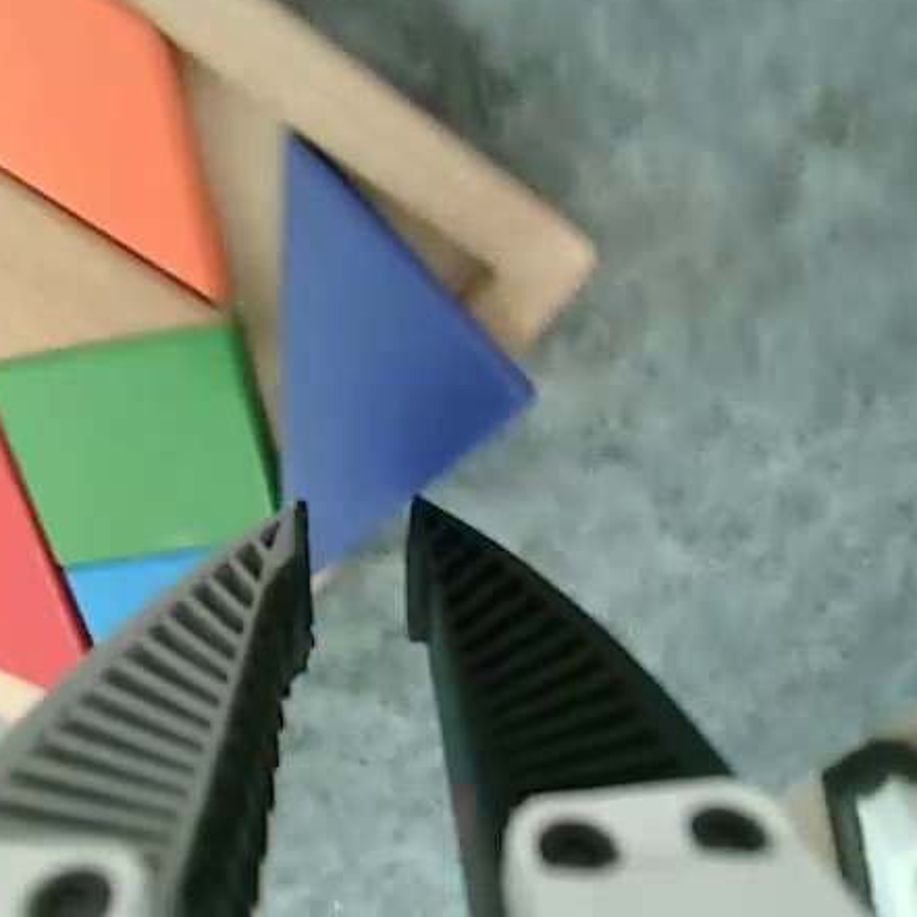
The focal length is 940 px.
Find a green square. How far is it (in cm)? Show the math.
Pixel: (134, 433)
Endpoints: (19, 469), (263, 425)
Span in the image = √((263 - 19)² + (469 - 425)²) = 248 px
Real span ≈ 3.6 cm
Distance = focal length · real span / span in the image = 940 · 3.6 / 248 = 13.6 cm
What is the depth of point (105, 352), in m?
0.129
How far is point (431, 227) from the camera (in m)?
0.130
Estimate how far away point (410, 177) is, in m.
0.120
